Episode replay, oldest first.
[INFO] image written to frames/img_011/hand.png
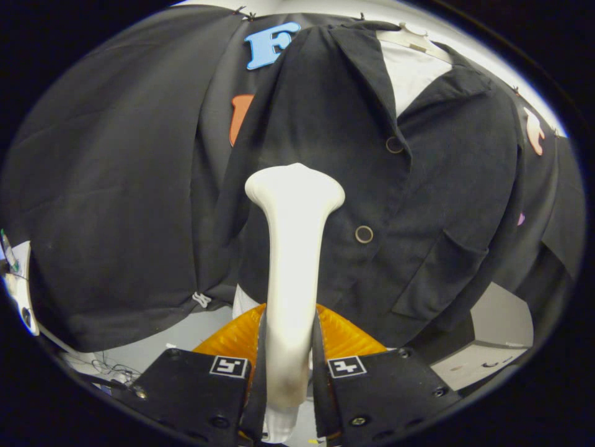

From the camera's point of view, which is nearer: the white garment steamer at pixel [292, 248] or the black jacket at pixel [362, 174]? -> The white garment steamer
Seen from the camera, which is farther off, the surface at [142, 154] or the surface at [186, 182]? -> The surface at [186, 182]
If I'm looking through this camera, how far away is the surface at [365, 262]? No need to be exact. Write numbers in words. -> Two hundred forty-six millimetres
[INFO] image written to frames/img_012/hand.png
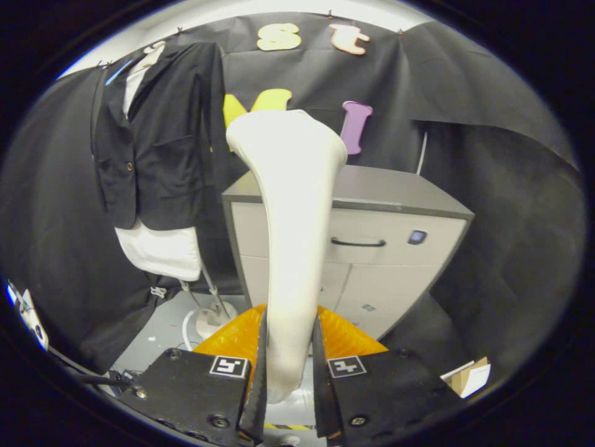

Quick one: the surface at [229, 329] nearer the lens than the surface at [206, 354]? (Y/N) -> N
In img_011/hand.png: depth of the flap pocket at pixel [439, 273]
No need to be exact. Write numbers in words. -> Two hundred twenty-three millimetres
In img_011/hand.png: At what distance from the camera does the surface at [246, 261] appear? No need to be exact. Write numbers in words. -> Three hundred twenty-eight millimetres
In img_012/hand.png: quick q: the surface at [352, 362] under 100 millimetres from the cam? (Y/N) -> Y
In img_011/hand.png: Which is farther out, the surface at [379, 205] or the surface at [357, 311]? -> The surface at [357, 311]
